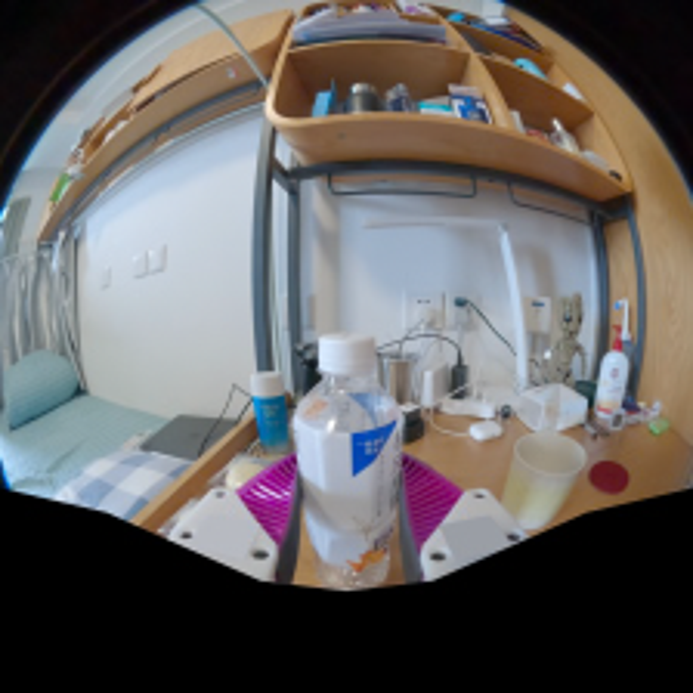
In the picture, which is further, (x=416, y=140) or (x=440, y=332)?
(x=440, y=332)

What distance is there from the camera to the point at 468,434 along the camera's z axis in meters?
0.418

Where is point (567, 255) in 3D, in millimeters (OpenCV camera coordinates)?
(600, -245, 515)

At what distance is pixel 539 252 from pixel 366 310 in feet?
1.586

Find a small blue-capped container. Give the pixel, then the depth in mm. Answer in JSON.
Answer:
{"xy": [273, 409], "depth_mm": 368}

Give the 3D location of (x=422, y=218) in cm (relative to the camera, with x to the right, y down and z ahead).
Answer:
(14.2, -24.4, 46.6)

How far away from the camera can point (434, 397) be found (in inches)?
19.28

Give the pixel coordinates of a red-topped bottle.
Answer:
(614, 372)

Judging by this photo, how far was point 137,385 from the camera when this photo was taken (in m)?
0.780

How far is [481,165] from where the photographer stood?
41.3 cm

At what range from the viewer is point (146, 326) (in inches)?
28.87

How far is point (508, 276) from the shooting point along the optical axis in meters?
0.497

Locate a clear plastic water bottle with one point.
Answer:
(348,443)

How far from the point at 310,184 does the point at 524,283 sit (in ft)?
1.900

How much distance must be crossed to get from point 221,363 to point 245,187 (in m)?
0.509

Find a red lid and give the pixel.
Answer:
(611, 477)

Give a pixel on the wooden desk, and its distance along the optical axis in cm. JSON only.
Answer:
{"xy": [465, 459], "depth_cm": 34.8}

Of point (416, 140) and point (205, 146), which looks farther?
point (205, 146)

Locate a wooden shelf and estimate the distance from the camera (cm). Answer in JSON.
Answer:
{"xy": [434, 140], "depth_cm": 35.3}

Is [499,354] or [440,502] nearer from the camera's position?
[440,502]

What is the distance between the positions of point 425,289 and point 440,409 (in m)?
0.266

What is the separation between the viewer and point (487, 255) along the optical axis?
0.552m

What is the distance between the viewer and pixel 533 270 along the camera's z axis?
21.23 inches
